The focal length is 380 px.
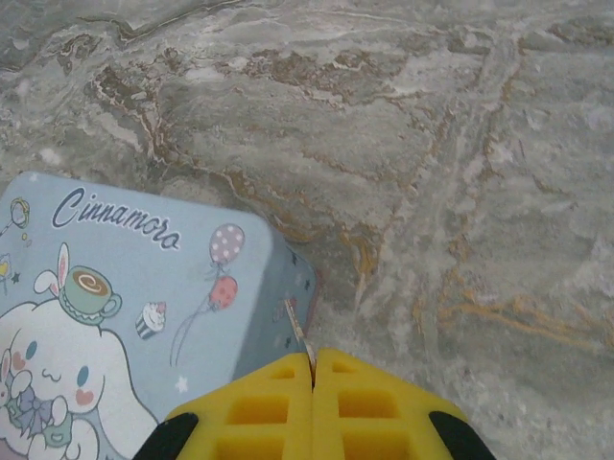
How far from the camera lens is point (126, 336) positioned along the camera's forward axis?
0.499 ft

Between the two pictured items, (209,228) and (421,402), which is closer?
(421,402)

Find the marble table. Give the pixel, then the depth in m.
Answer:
[432, 144], 0.220 m

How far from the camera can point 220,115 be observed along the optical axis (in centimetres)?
28.0

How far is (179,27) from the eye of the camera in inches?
12.92

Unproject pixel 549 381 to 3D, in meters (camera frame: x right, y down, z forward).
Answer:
(0.108, 0.068, 0.166)

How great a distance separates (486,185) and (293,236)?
113 mm

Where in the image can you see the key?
(295, 331)

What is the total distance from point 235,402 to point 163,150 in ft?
0.837

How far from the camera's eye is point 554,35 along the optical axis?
217 mm

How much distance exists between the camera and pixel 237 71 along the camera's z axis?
0.289 meters

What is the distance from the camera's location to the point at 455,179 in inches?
8.23

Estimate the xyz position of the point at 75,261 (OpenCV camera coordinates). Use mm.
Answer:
(-108, 15, 171)

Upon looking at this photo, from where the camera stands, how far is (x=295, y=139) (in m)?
0.252

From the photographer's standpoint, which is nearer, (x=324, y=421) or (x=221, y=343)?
(x=324, y=421)

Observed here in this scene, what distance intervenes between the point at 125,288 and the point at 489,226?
0.587 feet

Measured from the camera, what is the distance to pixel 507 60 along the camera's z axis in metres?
0.222

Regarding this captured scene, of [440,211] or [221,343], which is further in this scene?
[440,211]

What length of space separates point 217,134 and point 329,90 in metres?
0.087
